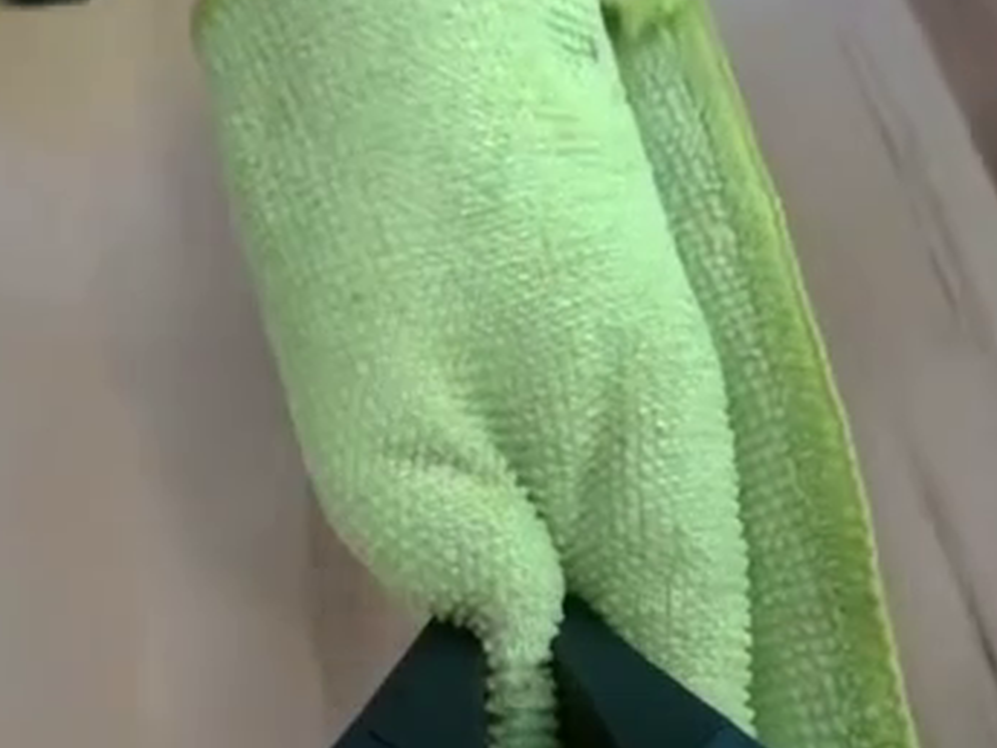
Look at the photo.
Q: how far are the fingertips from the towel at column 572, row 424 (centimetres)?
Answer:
~2.7 cm
